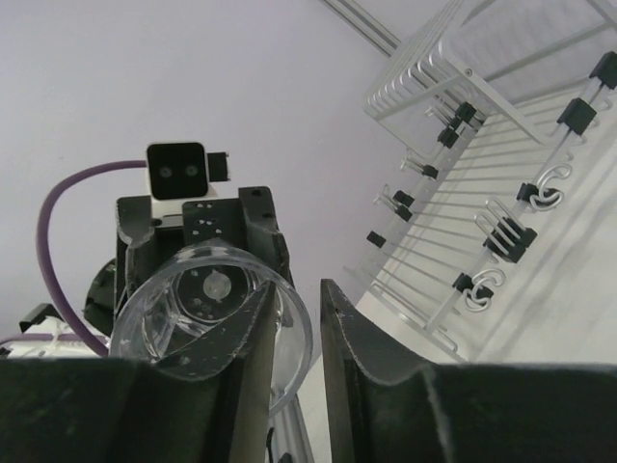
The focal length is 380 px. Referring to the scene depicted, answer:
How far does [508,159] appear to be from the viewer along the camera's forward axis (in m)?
0.59

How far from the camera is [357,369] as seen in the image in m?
0.07

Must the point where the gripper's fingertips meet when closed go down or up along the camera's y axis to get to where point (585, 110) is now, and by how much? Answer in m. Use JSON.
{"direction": "up", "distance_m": 0.154}

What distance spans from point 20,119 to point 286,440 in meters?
0.77

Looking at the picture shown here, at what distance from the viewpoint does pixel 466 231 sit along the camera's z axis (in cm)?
59.4

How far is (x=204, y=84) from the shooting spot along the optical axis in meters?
0.74

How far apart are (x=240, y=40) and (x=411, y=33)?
0.33 meters

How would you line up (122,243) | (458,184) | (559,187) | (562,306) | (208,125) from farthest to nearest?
1. (208,125)
2. (458,184)
3. (559,187)
4. (562,306)
5. (122,243)

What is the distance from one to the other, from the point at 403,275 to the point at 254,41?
540 mm

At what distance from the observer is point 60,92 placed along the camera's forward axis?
27.82 inches

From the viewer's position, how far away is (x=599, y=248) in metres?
0.37

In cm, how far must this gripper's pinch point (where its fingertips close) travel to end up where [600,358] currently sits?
30.2

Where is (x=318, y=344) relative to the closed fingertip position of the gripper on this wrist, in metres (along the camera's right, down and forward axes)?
(0.026, 0.216, 0.661)

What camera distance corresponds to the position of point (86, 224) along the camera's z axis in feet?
2.42

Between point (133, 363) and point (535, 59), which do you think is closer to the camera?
point (133, 363)

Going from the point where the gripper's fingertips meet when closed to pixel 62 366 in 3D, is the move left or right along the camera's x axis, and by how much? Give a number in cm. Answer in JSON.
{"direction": "left", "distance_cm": 1.9}

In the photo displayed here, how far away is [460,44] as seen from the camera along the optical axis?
660 mm

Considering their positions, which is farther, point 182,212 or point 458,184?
point 458,184

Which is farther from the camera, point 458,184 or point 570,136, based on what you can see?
point 458,184

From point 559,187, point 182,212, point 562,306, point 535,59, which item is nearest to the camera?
point 182,212

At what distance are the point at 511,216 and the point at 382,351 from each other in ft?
1.18

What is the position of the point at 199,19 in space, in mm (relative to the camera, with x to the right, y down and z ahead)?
(-213, -418, 729)

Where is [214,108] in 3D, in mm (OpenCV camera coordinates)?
(-187, -251, 750)

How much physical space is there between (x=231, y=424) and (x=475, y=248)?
545mm

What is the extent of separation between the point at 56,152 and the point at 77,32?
229 mm

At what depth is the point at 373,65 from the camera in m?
0.79

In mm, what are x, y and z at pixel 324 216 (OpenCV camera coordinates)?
(34, -38, 803)
